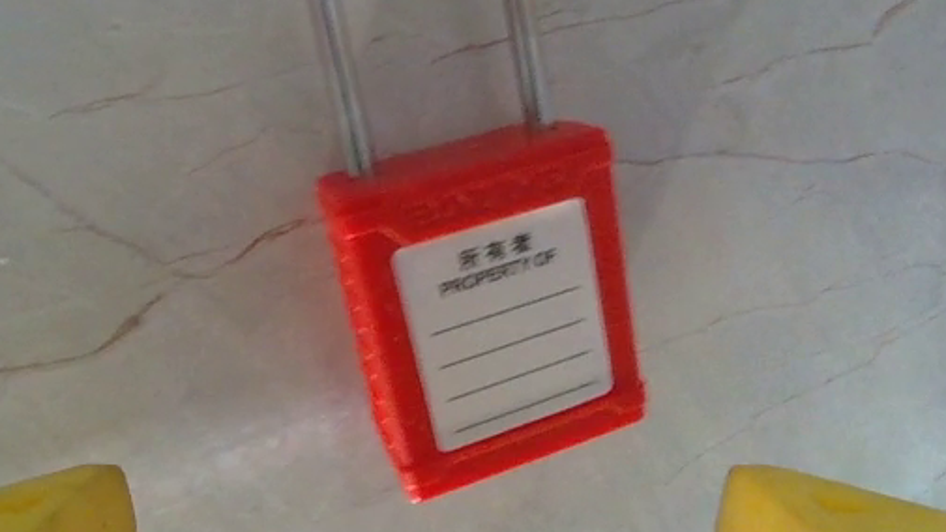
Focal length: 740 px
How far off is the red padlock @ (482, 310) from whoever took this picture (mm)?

98 mm

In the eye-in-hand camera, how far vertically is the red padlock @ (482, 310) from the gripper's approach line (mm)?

19 mm up

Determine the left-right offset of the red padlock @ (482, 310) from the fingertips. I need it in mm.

8 mm right

